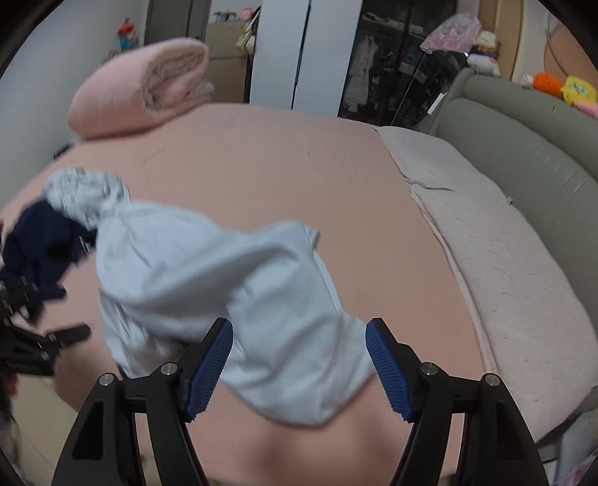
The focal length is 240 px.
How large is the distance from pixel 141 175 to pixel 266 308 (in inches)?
20.97

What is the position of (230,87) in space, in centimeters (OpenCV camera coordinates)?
(-60.3, -138.2, 167.7)

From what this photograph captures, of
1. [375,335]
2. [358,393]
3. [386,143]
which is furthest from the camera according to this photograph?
[386,143]

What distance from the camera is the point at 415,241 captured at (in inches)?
16.87

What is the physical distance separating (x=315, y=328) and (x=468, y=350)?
269 mm

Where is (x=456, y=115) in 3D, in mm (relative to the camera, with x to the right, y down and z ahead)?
(814, -684, 887)

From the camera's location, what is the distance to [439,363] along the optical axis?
0.802 ft

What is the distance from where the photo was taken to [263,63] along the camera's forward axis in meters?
1.50

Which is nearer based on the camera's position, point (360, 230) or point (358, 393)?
point (358, 393)

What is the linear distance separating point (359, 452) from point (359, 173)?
24.03 inches

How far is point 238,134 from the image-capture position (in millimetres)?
728

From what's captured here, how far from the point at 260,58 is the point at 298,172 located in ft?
5.45

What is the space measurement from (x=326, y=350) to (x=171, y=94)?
1171mm

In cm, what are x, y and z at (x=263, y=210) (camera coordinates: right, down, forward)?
(-6.6, -6.1, 43.0)

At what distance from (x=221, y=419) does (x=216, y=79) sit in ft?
7.49

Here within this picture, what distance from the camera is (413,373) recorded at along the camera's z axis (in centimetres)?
6.6

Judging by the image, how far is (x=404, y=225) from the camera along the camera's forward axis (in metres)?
0.47

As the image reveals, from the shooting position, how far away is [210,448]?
15.1 cm

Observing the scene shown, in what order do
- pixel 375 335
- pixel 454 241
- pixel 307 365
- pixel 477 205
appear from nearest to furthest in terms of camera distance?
pixel 375 335, pixel 307 365, pixel 454 241, pixel 477 205

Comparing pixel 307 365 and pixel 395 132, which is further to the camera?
pixel 395 132

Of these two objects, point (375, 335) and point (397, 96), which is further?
point (397, 96)

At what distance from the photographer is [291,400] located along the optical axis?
0.17 metres

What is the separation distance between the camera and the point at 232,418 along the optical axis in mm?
180
